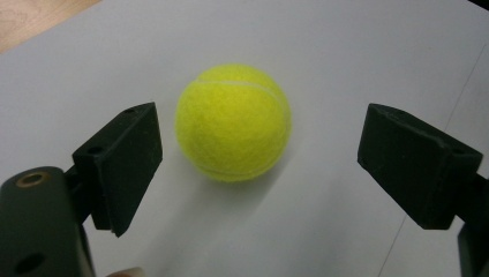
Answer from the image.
Input: Does the fuzzy yellow-green tennis ball located at 233,110 have a width larger than 80 millimeters?
Output: no
Input: In this picture, how far from the camera is the fuzzy yellow-green tennis ball located at 233,110? Use millimeters. Tell me briefly.
Output: 116 millimeters, roughly.
